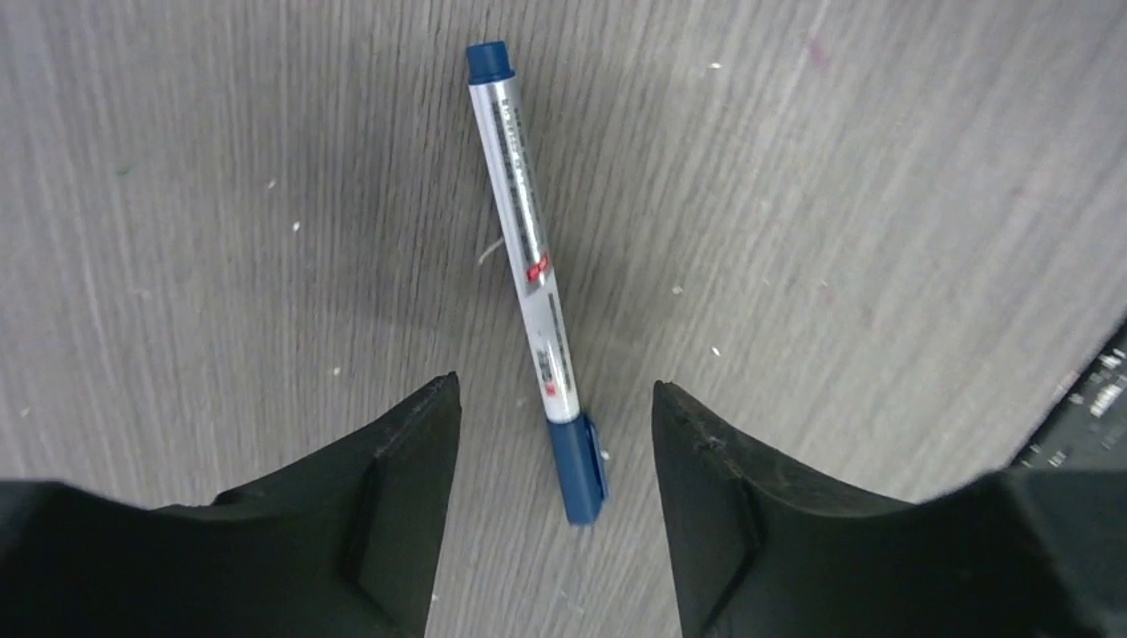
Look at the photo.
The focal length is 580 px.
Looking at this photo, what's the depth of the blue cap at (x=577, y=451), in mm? 171
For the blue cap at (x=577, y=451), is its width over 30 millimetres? no
